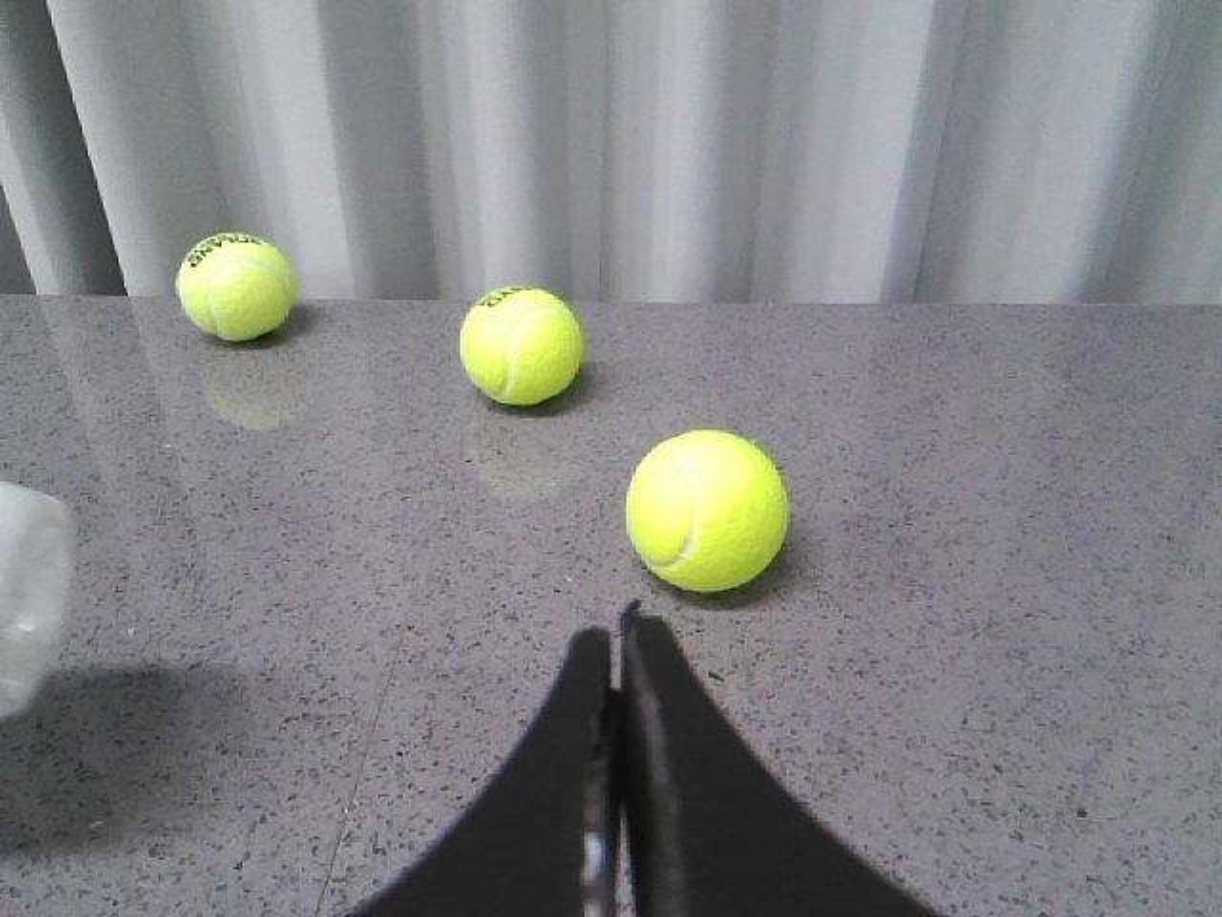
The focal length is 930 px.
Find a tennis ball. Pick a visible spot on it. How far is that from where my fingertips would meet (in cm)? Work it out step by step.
Where the fingertips would meet: pixel (623, 692), depth ≈ 11.7 cm
Tennis ball: pixel (707, 491), depth ≈ 36.4 cm
Ahead = object depth - fingertip depth = 36.4 - 11.7 = 24.7 cm
Right of the fingertips ≈ 3.4 cm
Down from the fingertips ≈ -1.1 cm
Straight-line distance = sqrt(ahead^2 + right^2 + down^2) = sqrt(24.7^2 + 3.4^2 + (-1.1)^2) = 25.0 cm
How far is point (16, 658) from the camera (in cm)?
26.7
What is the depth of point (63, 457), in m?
0.496
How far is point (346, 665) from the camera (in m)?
0.359
